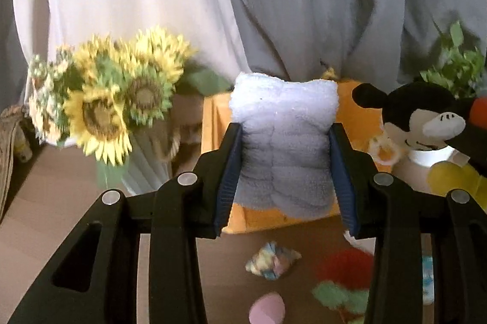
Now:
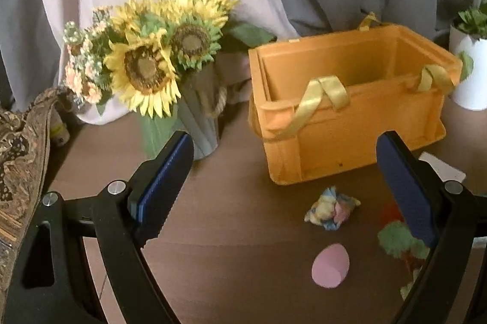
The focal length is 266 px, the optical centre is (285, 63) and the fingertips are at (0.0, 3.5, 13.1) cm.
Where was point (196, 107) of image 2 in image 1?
[149, 153]
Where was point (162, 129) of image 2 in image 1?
[114, 174]
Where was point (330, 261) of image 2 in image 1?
[266, 308]
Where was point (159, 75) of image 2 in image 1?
[113, 127]
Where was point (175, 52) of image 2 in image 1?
[128, 105]
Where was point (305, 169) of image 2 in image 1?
[249, 219]
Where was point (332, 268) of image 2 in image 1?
[269, 315]
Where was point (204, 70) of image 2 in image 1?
[156, 124]
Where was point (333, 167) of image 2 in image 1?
[277, 220]
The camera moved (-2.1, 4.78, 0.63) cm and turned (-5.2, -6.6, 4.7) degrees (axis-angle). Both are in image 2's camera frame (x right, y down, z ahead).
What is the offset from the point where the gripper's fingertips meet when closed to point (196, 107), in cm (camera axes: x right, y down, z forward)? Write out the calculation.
Same point in image 1: (149, 153)
Lens distortion: too large to triangulate
Depth by eye ≈ 35.6 cm
Right of the camera ≈ -12.6 cm
Down from the camera ≈ 6.3 cm
Offset = (right, down, depth) − fingertips = (-12.6, 6.3, 35.6) − (0.0, 3.5, 13.1) = (-12.6, 2.8, 22.5) cm
Between the fingers? no
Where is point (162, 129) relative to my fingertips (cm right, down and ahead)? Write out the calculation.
Same point in image 1: (114, 174)
Lens distortion: too large to triangulate
Depth by eye ≈ 26.5 cm
Right of the camera ≈ -13.6 cm
Down from the camera ≈ 7.3 cm
Offset = (right, down, depth) − fingertips = (-13.6, 7.3, 26.5) − (0.0, 3.5, 13.1) = (-13.6, 3.8, 13.4) cm
Between the fingers? no
